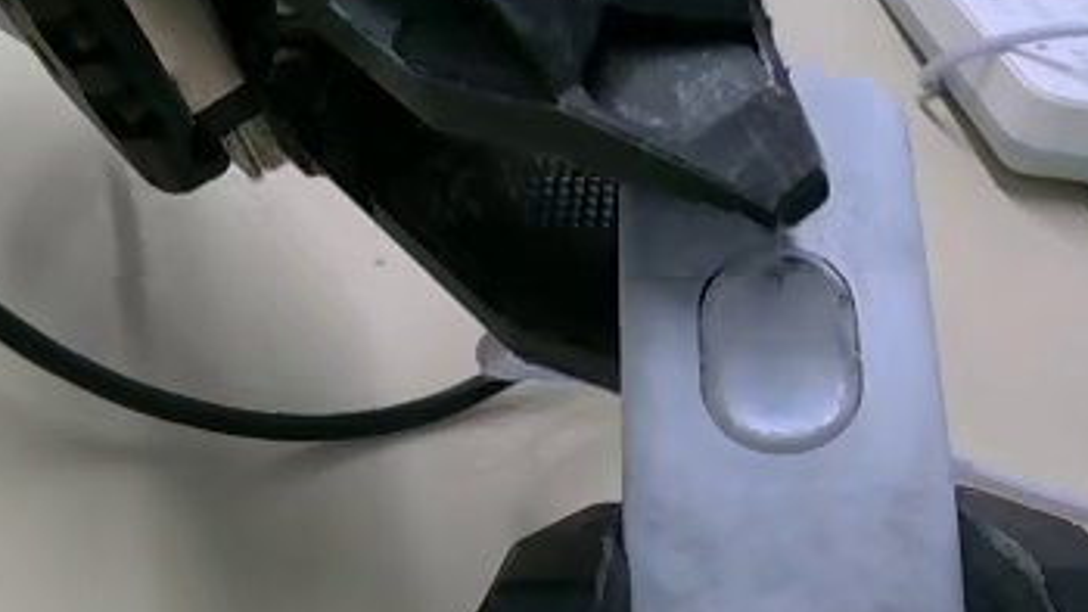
**Question:** With the gripper camera fixed, should the oval button be shifted right or left to centre it horizontally?
(1) right (2) left
**Answer:** 2

**Question:** Please state how far the oval button at (775, 343) has to travel left/right, up/down and forward/back, in directions relative to the camera, to get to the switch at (791, 476). Use inches.
**Answer:** Right 0.0 in, down 0.4 in and back 0.1 in

